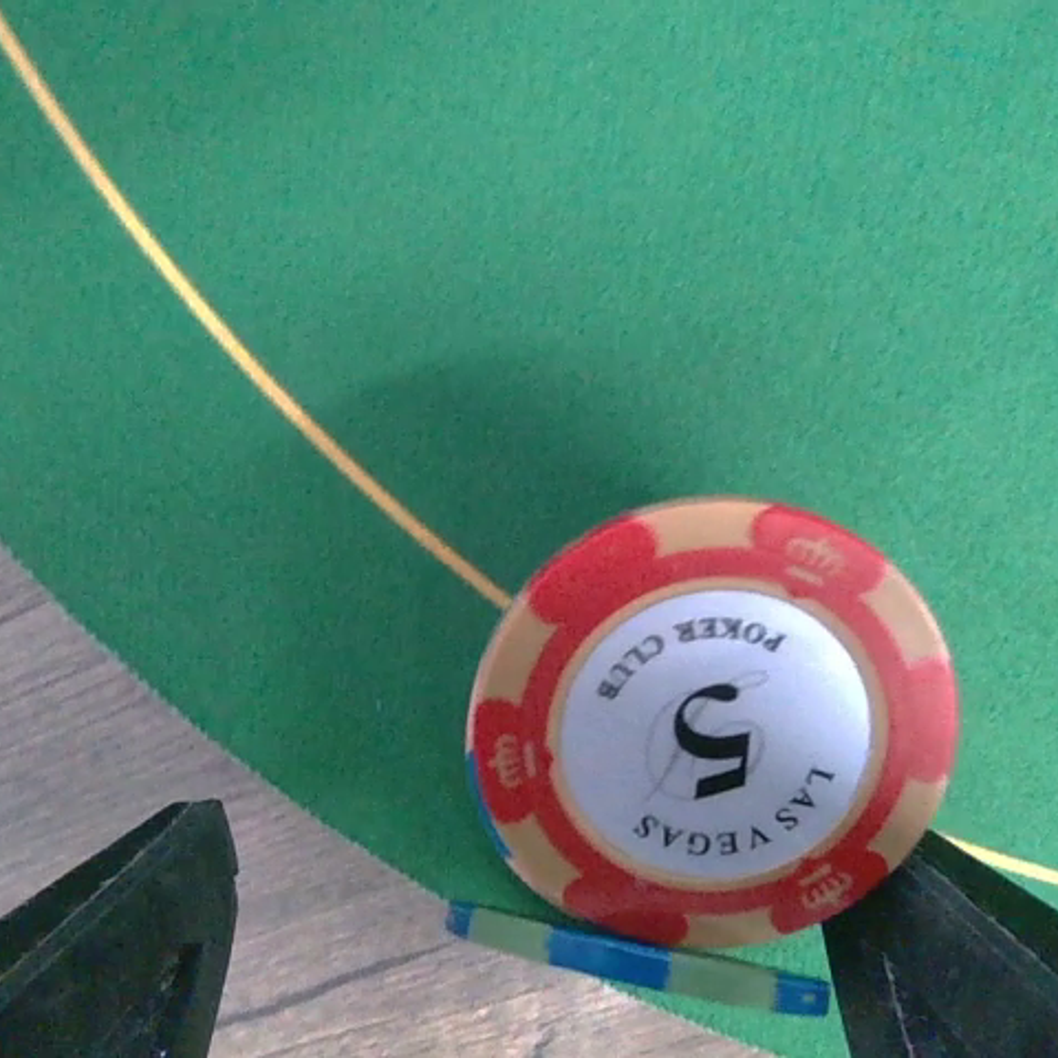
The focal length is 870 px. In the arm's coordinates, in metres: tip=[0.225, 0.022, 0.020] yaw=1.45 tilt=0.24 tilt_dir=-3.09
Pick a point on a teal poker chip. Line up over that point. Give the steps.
Teal poker chip: at (702, 975)
Going straight down, the gripper lands at: (527, 851)
Error right in the image ≈ 0.016 m
Error up in the image ≈ -0.001 m
Image right, in the arm's axes = (cos(yaw), sin(yaw)) = (cos(1.45), sin(1.45)) = (0.121, 0.993)
Image up, in the arm's axes = (-sin(yaw), cos(yaw)) = (-0.993, 0.121)
Move = error right × image right + error up × image up = 0.016 × (0.121, 0.993) + (-0.001) × (-0.993, 0.121) = (0.003, 0.016) m
New position = tip + move = (0.225, 0.022) + (0.003, 0.016) = (0.228, 0.038) m
Length of the move = √(0.003² + 0.016²) = 0.016 m
Lined up already (within 0.02 m)? 0.016 < 0.02, so yes
